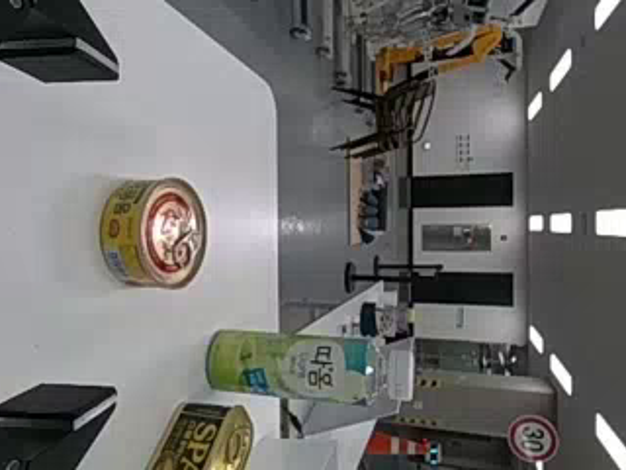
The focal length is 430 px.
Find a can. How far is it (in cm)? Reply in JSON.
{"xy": [151, 228], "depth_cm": 27.1}
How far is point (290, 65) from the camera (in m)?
3.003
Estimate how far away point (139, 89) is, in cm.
30.1
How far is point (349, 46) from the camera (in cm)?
397.9
